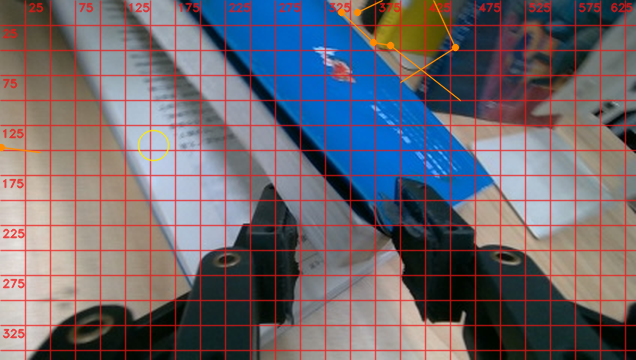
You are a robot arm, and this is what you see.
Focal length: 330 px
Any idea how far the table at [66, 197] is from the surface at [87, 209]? about 10 millimeters
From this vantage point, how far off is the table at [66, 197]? about 136 millimeters
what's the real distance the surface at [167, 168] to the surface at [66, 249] about 50 millimeters
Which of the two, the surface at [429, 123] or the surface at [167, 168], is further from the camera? the surface at [429, 123]
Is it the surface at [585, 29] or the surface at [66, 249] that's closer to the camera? the surface at [66, 249]
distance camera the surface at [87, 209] about 137 millimeters
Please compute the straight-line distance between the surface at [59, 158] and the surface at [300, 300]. about 125 millimeters
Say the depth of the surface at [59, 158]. about 144 millimeters
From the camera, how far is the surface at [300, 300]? about 142 millimeters
